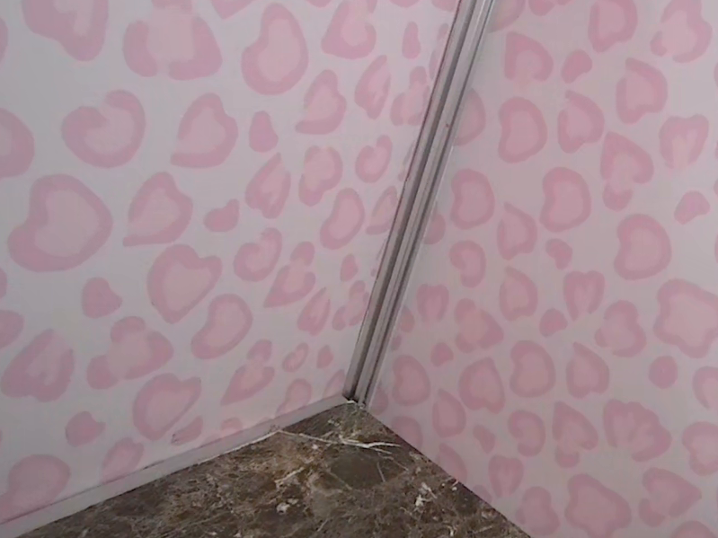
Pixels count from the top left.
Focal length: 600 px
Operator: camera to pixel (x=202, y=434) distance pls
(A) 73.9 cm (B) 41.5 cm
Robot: A
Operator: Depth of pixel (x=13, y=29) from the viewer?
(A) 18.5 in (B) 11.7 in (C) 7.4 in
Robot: A
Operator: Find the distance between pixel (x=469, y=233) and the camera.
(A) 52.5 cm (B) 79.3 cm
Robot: B
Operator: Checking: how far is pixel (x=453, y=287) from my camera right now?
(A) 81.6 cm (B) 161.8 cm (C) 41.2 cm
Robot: A
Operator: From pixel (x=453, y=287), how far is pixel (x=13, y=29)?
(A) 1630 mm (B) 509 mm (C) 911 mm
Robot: B
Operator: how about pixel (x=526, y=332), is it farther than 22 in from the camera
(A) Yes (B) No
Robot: A
